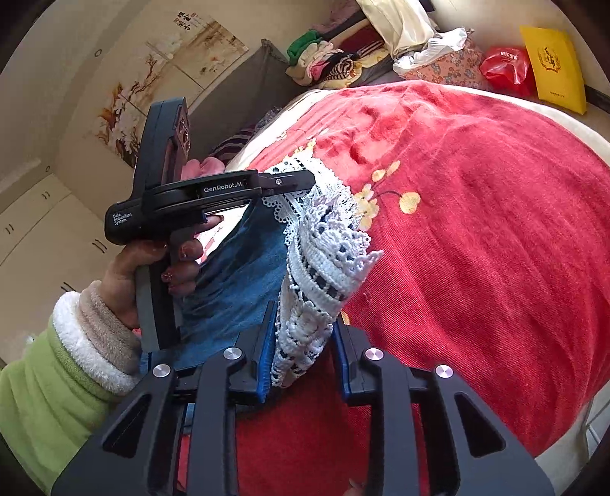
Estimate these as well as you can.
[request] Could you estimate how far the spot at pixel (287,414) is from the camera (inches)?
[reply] 4.4
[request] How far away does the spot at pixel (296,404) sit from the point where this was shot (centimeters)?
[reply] 11.2
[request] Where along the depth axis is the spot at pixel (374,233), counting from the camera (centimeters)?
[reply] 14.6
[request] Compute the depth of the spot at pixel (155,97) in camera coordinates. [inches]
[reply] 65.7
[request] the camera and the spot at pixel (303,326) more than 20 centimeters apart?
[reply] No.
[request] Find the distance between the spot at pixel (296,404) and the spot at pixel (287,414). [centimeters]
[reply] 0.9
